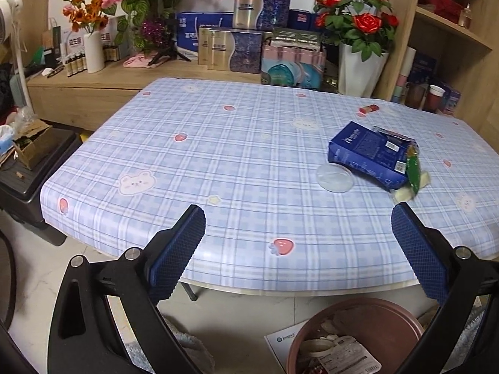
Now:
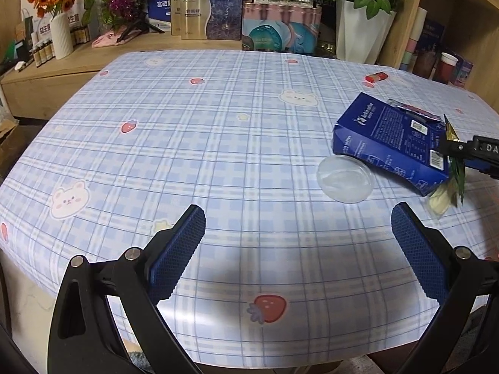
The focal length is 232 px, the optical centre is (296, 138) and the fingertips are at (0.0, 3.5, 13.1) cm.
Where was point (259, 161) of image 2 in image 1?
[278, 165]
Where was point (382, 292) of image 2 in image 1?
[355, 245]
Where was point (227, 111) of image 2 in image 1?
[254, 132]
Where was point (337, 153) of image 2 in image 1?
[330, 161]
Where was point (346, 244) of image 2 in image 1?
[332, 215]
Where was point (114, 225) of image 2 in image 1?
[178, 198]
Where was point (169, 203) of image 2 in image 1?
[219, 186]
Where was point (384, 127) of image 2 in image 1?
[364, 145]
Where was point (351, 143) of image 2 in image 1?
[340, 154]
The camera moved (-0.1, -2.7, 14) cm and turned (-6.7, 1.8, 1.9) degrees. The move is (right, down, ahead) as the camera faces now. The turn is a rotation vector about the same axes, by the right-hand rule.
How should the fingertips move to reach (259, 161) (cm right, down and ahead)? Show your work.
Same point in image 1: (278, 165)
Lens distortion: small
With the camera's turn undone = (278, 165) rotated by (6.7, -1.8, -1.9) degrees = (271, 138)
Disparity in y = 138 − 161 = -23 px
Pixels from centre = 138 − 138 = 0 px
Depth = (focal length × move down − pixels from centre × move ahead) ÷ disparity = (232 × (-2.7) − 0 × 14) ÷ (-23) = (-626.4 − 0) ÷ (-23) = -626.4 ÷ (-23) = 27.2 cm
Right of the camera = (x − centre x) × depth ÷ focal length = (259 − 296) × 27.2 ÷ 232 = -4.3 cm
Down from the camera = (y − centre y) × depth ÷ focal length = (161 − 138) × 27.2 ÷ 232 = 2.7 cm
From the fingertips = (right, down, depth) − fingertips = (-4.3, 2.7, 27.2) − (0.0, 3.5, 13.1) = (-4.3, -0.8, 14.1) cm
Between the fingers? no
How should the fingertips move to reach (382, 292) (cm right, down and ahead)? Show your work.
Same point in image 1: (355, 245)
Lens distortion: too large to triangulate
Depth ≈ 16.0 cm
Right of the camera ≈ 7.6 cm
Down from the camera ≈ 13.5 cm
From the fingertips = (right, down, depth) − fingertips = (7.6, 13.5, 16.0) − (0.0, 3.5, 13.1) = (7.6, 10.0, 2.9) cm
Between the fingers? no
